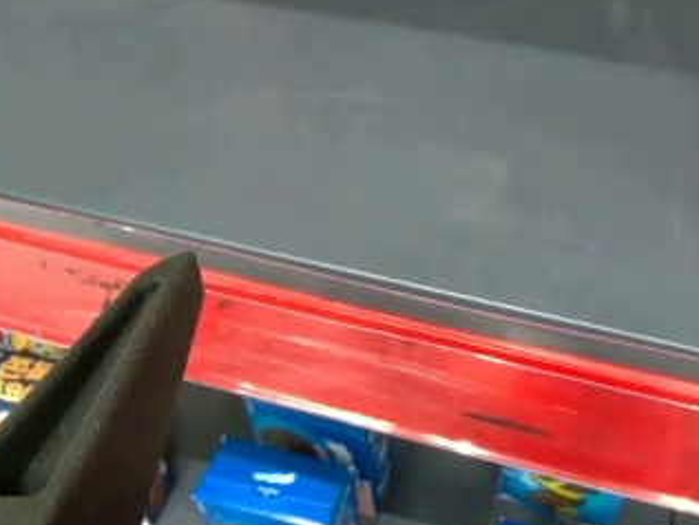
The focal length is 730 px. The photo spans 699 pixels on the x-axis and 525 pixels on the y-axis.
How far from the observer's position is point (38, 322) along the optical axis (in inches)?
8.92

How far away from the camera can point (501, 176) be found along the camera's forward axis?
212mm

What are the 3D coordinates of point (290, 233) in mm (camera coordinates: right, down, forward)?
(-15, -8, 200)

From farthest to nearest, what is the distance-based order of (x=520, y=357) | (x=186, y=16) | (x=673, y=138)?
(x=186, y=16) → (x=673, y=138) → (x=520, y=357)

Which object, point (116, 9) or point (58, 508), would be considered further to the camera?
point (116, 9)

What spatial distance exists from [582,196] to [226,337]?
0.11 metres

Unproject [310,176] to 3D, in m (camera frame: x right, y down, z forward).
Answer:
(-0.010, -0.025, 0.216)

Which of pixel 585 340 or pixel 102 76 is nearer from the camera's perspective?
pixel 585 340

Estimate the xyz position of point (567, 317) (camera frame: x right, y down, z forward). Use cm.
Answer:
(5.4, 1.4, 17.5)

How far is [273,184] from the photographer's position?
8.44 inches

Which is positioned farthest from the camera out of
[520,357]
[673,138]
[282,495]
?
[282,495]

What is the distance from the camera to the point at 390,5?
28.0cm

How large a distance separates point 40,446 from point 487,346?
10.9 cm

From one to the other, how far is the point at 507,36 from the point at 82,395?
21.6 cm

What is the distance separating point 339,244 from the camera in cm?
19.6

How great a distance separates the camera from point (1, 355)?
0.49 m

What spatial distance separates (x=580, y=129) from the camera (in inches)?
8.83

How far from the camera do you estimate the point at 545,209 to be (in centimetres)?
20.1

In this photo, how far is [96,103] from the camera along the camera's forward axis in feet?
0.81

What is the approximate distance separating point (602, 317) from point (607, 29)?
0.447 ft

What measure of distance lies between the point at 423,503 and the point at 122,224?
0.38m

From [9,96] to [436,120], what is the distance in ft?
0.45

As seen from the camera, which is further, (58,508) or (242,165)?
(242,165)
